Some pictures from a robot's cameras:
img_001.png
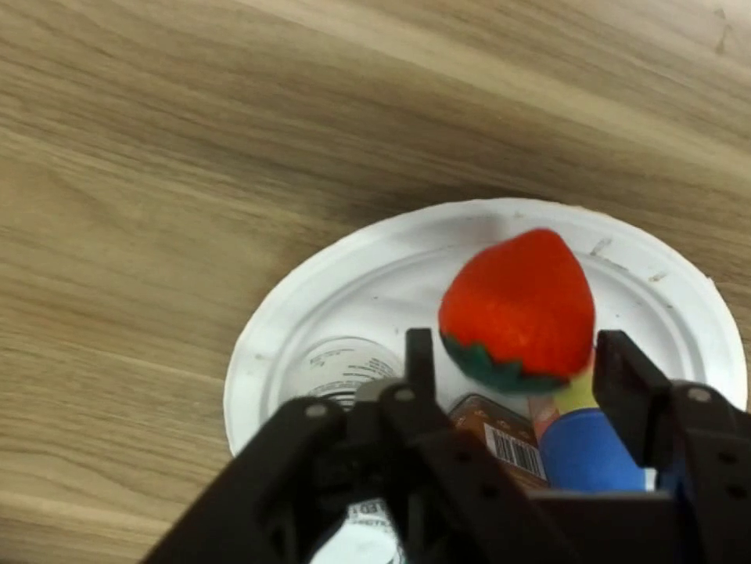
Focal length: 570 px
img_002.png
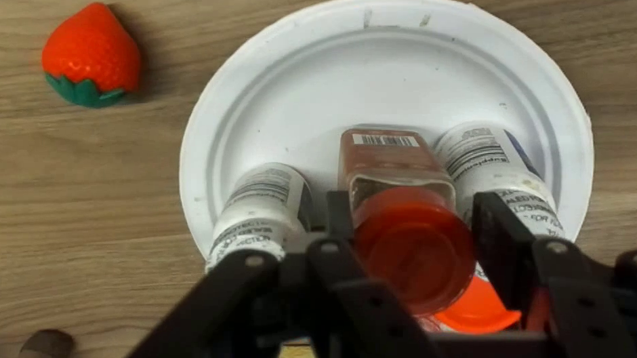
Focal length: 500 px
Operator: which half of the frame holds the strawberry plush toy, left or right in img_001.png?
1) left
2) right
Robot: 2
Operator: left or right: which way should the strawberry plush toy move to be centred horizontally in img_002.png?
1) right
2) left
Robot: 1
